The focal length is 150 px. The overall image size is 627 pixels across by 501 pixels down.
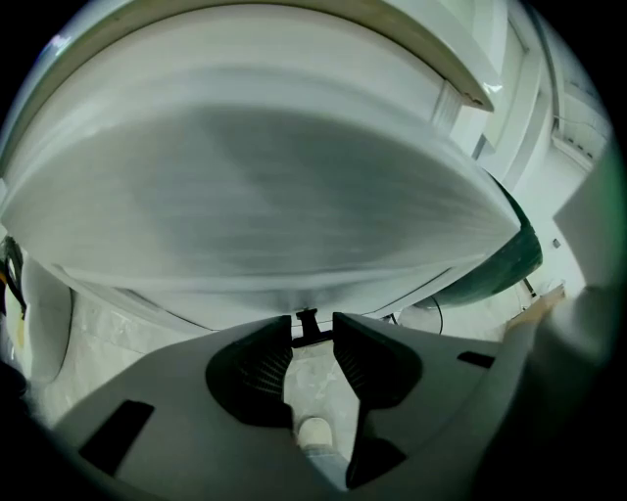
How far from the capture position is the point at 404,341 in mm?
53

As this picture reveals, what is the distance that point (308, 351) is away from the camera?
18.95 inches

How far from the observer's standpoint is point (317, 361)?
18.16 inches

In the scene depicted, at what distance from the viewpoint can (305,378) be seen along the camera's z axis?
1.379 ft

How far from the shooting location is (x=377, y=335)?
0.063 m

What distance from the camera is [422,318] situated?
0.625 metres

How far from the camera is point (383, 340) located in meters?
0.058
